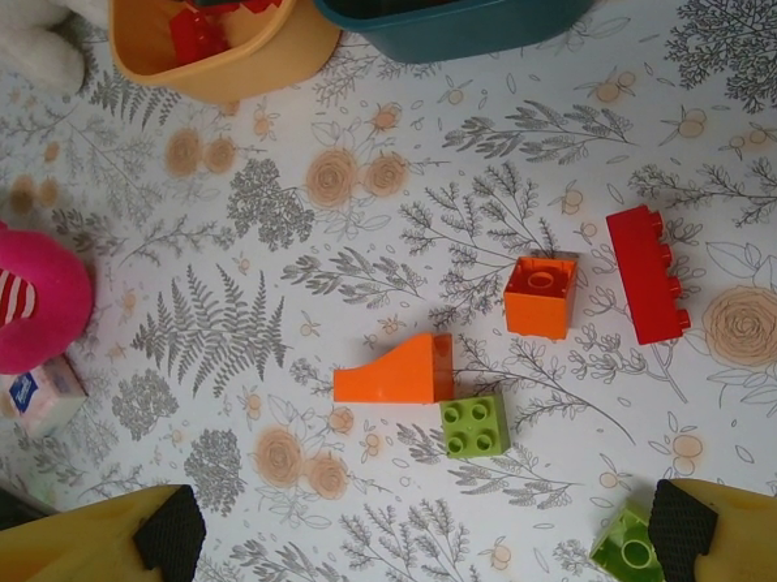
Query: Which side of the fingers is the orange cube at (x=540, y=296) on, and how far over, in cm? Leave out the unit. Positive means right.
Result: 6
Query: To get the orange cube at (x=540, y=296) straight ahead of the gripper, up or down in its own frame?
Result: down
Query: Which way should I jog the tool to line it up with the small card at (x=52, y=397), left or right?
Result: left
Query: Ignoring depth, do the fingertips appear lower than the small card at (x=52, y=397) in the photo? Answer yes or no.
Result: Yes
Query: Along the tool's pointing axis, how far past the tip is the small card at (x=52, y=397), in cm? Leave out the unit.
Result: 28
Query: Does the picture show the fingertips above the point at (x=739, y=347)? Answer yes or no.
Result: No
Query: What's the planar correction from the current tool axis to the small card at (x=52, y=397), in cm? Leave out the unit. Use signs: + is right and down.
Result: -30, 17
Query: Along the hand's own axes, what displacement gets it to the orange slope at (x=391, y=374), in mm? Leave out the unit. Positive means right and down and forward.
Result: -16, 79, 173
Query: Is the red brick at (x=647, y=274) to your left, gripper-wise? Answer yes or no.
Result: No
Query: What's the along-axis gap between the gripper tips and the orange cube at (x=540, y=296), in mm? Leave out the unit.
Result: 163
